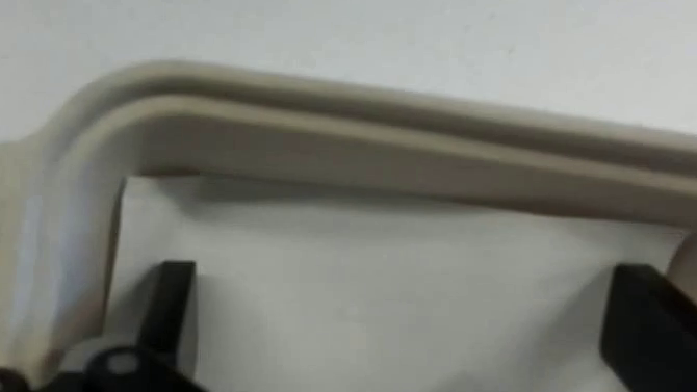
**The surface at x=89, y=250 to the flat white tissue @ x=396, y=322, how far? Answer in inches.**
2.7 inches

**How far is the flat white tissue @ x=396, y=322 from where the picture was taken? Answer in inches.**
6.6 inches

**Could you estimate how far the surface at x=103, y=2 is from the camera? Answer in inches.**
6.2 inches

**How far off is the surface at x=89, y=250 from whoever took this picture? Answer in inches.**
5.4 inches

